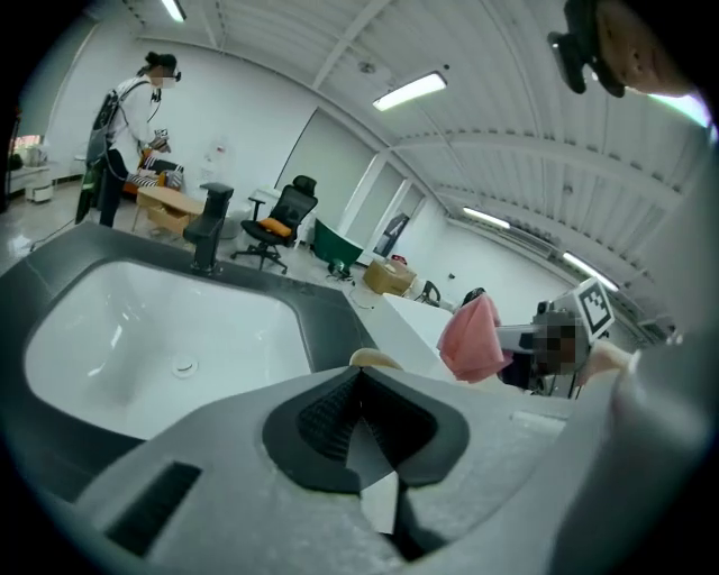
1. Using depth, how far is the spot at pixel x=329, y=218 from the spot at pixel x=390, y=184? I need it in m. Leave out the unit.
1.707
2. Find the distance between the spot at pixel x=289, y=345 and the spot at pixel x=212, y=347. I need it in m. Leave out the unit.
0.130
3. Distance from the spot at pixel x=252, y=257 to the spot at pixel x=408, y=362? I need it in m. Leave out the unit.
2.128
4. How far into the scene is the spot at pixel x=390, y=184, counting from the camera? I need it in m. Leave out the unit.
3.745
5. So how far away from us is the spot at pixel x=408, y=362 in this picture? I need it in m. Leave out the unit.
1.079
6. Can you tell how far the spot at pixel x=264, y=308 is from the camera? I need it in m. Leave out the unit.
0.330
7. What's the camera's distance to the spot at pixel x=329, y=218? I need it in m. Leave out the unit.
3.599
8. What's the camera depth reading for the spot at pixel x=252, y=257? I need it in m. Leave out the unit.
1.965
